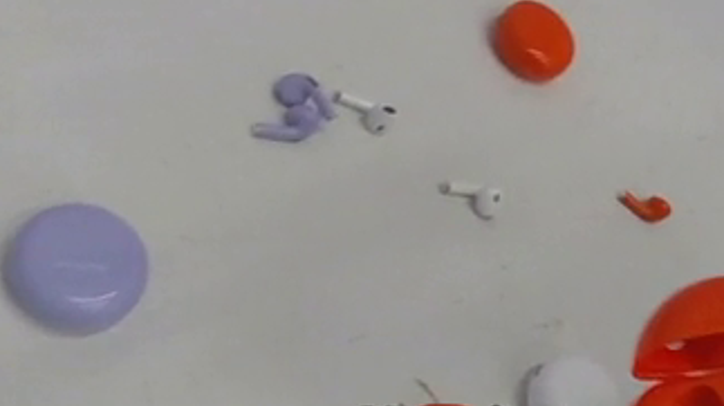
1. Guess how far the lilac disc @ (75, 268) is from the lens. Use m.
0.322 m.
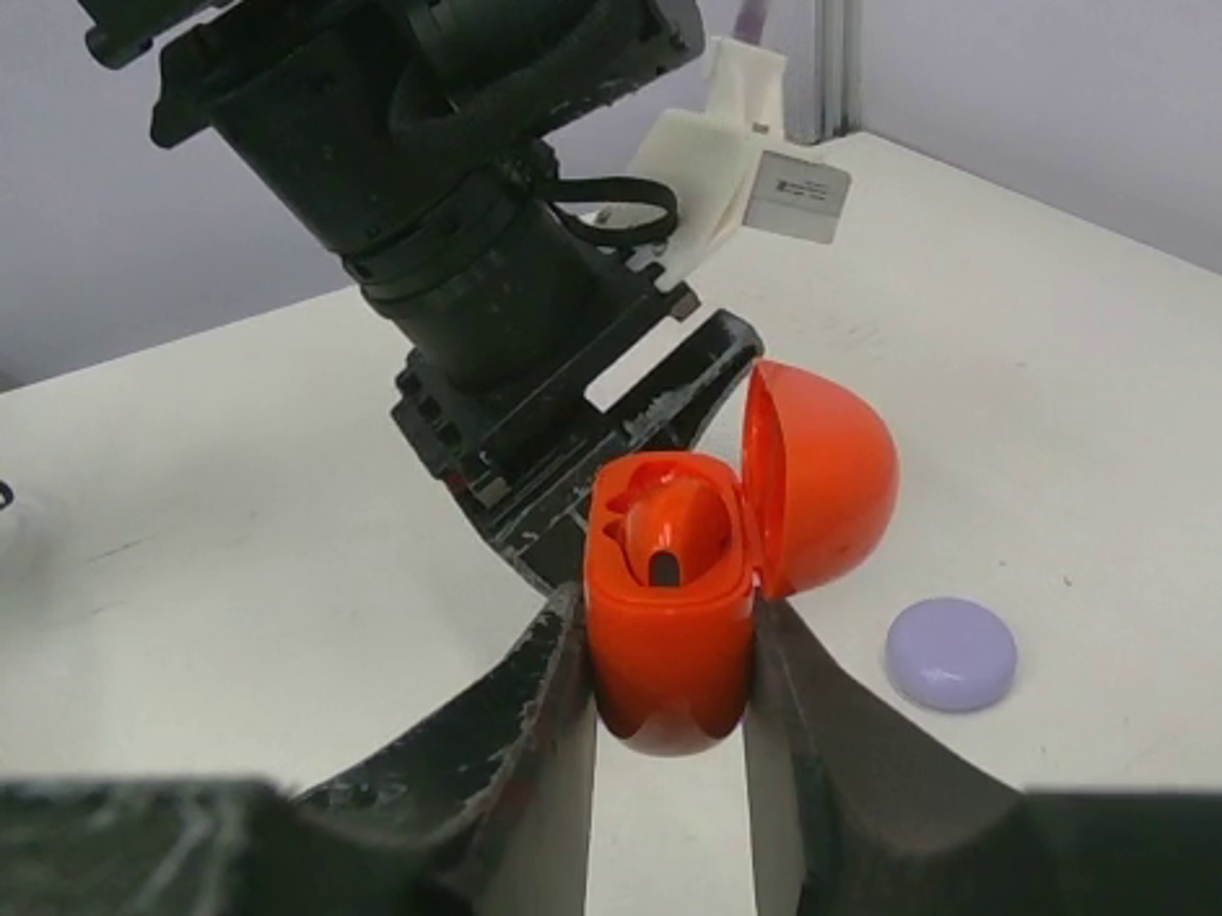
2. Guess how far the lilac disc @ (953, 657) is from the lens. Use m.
0.380 m.
